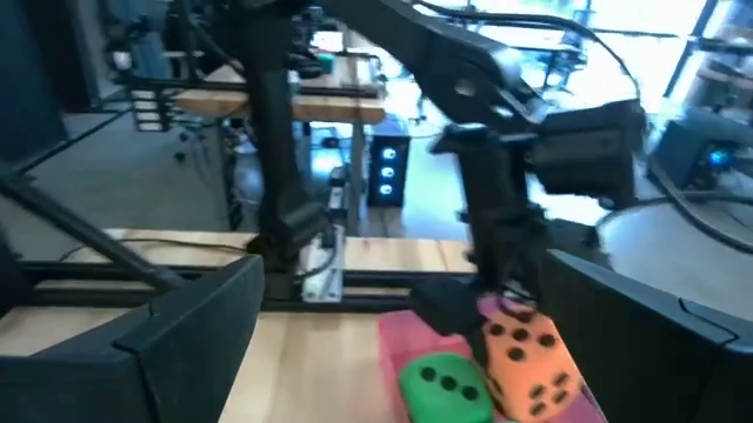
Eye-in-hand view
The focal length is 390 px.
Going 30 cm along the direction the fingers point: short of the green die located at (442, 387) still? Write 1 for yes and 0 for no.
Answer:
0
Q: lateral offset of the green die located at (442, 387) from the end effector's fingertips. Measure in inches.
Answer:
2.2 in right
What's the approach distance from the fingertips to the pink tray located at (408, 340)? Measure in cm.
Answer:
28.2 cm
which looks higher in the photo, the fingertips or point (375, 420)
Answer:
the fingertips
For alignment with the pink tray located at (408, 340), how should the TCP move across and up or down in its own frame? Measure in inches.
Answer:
1.2 in right, 10.0 in down
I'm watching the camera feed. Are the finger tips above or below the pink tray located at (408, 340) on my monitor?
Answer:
above
